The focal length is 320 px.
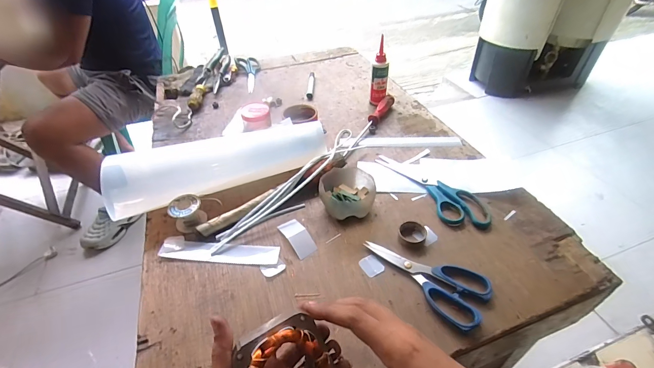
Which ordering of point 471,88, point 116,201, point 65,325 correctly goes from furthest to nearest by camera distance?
1. point 471,88
2. point 65,325
3. point 116,201

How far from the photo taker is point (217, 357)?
28.6cm

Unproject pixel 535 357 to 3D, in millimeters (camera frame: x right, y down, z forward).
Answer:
(623, 519, 956)

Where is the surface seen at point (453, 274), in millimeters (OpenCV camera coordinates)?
(176, 126, 444)

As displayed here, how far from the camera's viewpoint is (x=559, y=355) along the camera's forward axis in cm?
96.8

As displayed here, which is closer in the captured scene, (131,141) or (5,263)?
(5,263)

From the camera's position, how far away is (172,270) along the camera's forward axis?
47.4cm

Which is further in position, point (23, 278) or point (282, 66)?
point (23, 278)

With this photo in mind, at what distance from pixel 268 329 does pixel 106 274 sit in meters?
1.316

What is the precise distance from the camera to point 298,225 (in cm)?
52.1

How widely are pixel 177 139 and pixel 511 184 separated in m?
1.495

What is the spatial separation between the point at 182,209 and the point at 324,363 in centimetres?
34.2

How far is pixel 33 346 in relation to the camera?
111.0 cm

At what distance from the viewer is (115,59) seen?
121.0cm

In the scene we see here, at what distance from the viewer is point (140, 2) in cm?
119.7

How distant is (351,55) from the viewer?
1088mm

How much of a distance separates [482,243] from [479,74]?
2.257 meters

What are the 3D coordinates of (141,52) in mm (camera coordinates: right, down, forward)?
(-717, -507, 1238)

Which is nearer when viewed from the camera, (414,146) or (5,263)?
(414,146)

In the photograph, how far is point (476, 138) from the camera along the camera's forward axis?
1.744 meters

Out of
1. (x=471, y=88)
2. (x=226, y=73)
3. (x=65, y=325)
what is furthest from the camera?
(x=471, y=88)

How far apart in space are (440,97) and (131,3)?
6.990ft

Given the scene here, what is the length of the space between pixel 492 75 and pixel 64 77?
2487 millimetres
